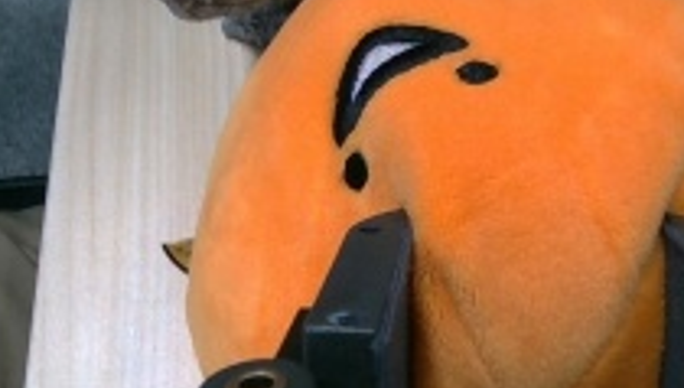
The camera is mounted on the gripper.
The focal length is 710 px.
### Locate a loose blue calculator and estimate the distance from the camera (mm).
I can't see the loose blue calculator here.

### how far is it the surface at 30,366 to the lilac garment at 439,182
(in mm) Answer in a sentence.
No lilac garment in view, so I can't say.

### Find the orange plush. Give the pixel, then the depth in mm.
542,102, 92 mm

